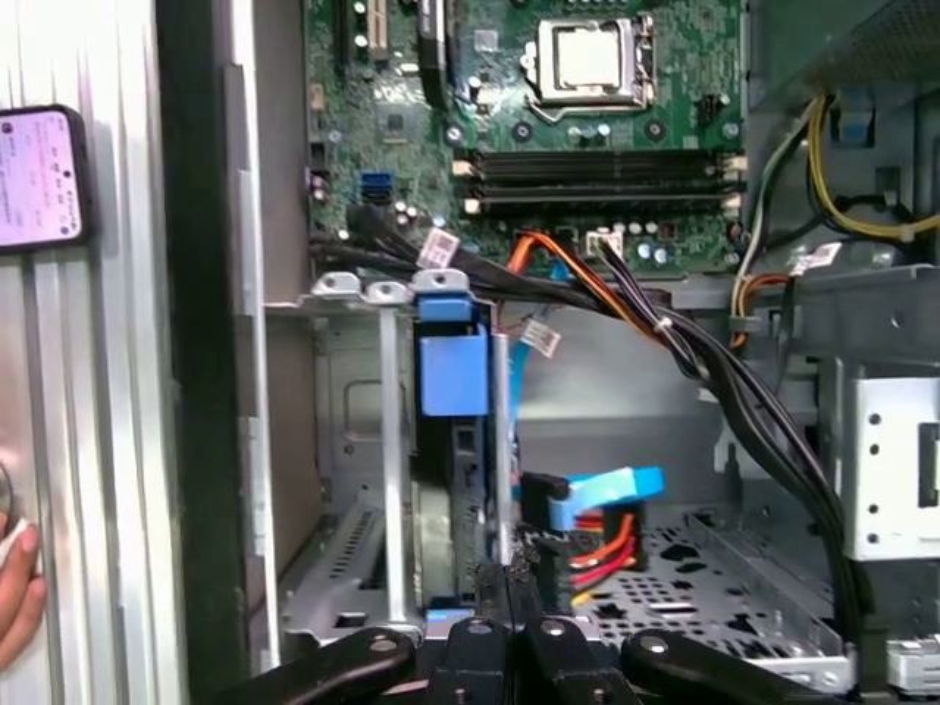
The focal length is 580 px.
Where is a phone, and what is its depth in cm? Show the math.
Location: (44, 153)
Edge pixels: (45, 106), (45, 247)
Apparent size = 247 − 106 = 141 px
Actual size ≈ 7.9 cm
Distance from the camera = focal length × actual size / apparent size = 580 × 7.9 / 141 = 32.5 cm
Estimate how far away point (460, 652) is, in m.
0.103
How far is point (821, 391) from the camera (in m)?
0.333
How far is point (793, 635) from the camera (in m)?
0.225
